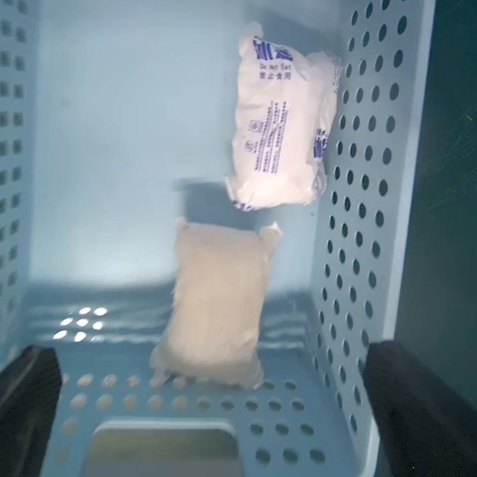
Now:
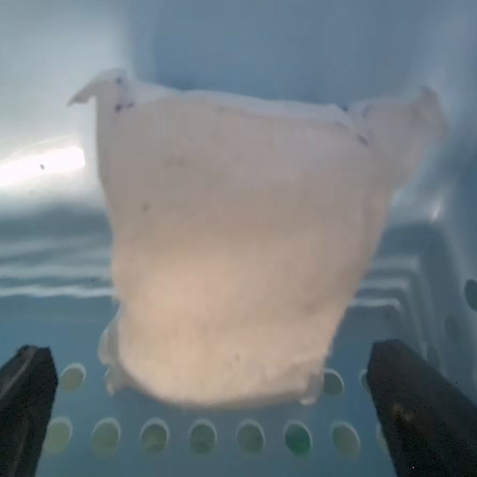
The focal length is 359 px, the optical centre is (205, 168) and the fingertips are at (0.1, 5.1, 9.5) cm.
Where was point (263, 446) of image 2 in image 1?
[233, 407]
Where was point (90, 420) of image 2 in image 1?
[145, 398]
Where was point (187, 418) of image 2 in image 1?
[197, 394]
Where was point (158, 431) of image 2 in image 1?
[181, 402]
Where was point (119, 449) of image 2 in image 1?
[161, 408]
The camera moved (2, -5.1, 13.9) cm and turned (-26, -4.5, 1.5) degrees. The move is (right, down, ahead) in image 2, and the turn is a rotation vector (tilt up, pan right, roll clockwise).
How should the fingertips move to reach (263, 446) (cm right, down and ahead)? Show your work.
Match in image 1: (233, 407)
Lens distortion: small
Without the rotation = (233, 407) rotated by (26, 4.5, -1.5) degrees = (259, 216)
Parallax in y = 216 - 446 = -230 px
Pixels from centre = 216 - 168 = 48 px
Depth = (focal length * move down - pixels from centre * move ahead) / parallax = (359 * (-5.1) - 48 * 13.9) / (-230) = (-1830.9 - 667.2) / (-230) = -2498.1 / (-230) = 10.9 cm
Right of the camera ≈ 1.8 cm
Down from the camera ≈ 7.9 cm
Offset = (right, down, depth) - fingertips = (1.8, 7.9, 10.9) - (0.1, 5.1, 9.5) = (1.7, 2.8, 1.4) cm
Between the fingers? no
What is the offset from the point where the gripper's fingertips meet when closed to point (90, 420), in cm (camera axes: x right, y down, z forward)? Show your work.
Match in image 1: (145, 398)
Lens distortion: small
Without the rotation = (145, 398) rotated by (26, 4.5, -1.5) degrees = (184, 210)
Parallax in y = 210 - 420 = -210 px
Pixels from centre = 210 - 168 = 42 px
Depth = (focal length * move down - pixels from centre * move ahead) / parallax = (359 * (-5.1) - 42 * 13.9) / (-210) = (-1830.9 - 583.8) / (-210) = -2414.7 / (-210) = 11.5 cm
Right of the camera ≈ -3.7 cm
Down from the camera ≈ 7.6 cm
Offset = (right, down, depth) - fingertips = (-3.7, 7.6, 11.5) - (0.1, 5.1, 9.5) = (-3.8, 2.5, 2.0) cm
Between the fingers? no
